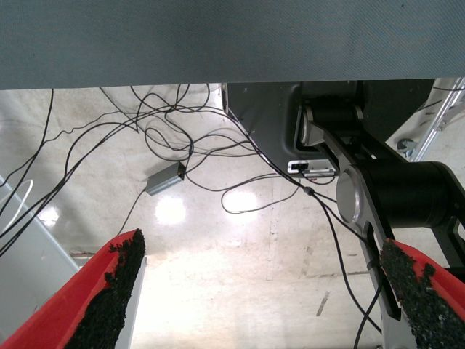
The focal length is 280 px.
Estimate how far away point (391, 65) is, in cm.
17.8
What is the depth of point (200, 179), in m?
1.463
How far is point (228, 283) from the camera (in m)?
2.321
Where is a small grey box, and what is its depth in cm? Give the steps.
Position in the image: (166, 178)
Opposite edges: (145, 189), (185, 168)
Apparent span = √((185 - 145)² + (189 - 168)²) = 45 px
Physical span ≈ 22.6 cm
Distance from the camera = focal length · physical span / apparent span = 280 · 22.6 / 45 = 140.6 cm
